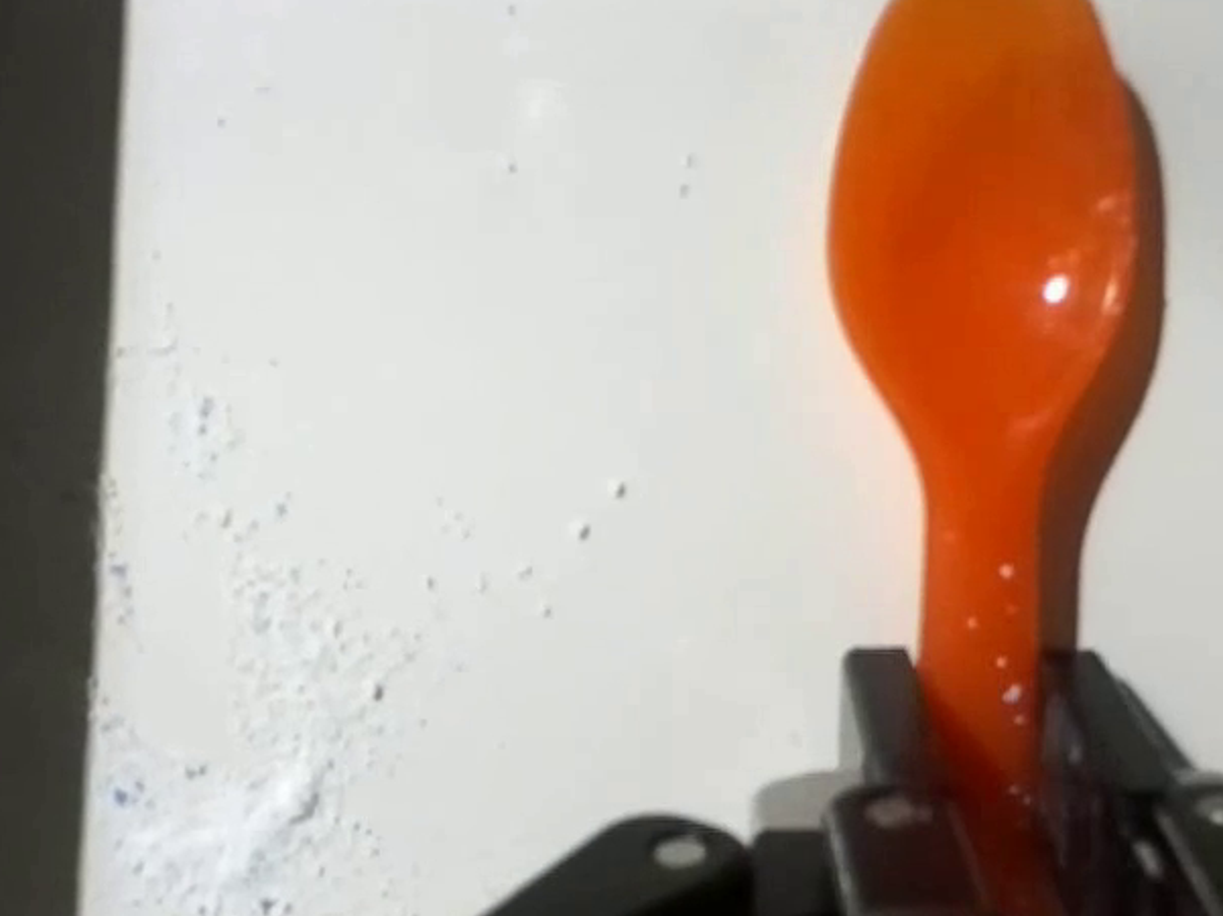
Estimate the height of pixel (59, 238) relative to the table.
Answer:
0.000 meters.
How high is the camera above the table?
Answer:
0.175 meters.
